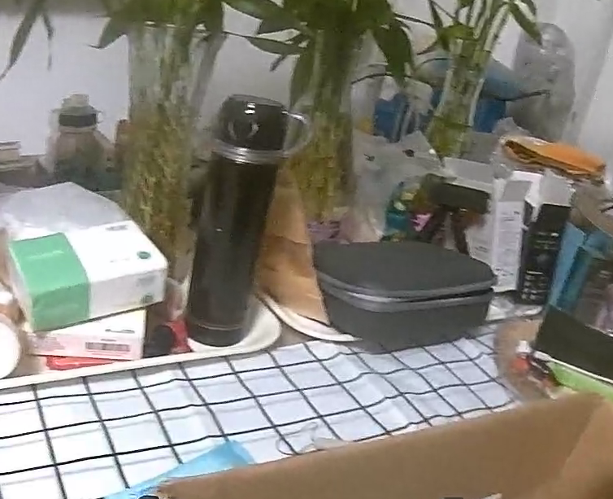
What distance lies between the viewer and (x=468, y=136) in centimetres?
91.6

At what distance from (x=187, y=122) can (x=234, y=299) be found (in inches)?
8.06

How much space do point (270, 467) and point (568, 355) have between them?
0.572 m

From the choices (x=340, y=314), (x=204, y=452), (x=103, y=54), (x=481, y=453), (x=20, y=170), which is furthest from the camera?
(x=103, y=54)

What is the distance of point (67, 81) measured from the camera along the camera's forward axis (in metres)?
1.037

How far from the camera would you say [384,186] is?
2.819 feet

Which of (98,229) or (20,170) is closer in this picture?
(98,229)

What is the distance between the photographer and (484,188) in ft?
2.639

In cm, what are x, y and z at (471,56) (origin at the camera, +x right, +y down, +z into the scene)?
(24.5, -30.1, 86.3)

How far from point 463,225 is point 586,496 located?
556mm

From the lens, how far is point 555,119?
56.50 inches

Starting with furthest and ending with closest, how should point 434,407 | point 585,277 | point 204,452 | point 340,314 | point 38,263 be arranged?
point 585,277 > point 340,314 > point 434,407 > point 38,263 > point 204,452

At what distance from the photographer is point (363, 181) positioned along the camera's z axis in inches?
35.86

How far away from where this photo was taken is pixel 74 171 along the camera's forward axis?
0.940 m

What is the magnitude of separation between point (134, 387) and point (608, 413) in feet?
1.267

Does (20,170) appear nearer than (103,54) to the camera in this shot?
Yes

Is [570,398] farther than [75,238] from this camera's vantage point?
No

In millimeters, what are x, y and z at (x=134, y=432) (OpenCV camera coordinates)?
(-139, 143, 453)

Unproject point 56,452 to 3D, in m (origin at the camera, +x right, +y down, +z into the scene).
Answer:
(-0.192, 0.148, 0.411)

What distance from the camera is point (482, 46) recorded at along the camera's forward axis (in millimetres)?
854

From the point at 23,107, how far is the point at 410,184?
2.317 feet

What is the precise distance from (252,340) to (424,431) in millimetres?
377

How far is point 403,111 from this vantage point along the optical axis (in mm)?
1320
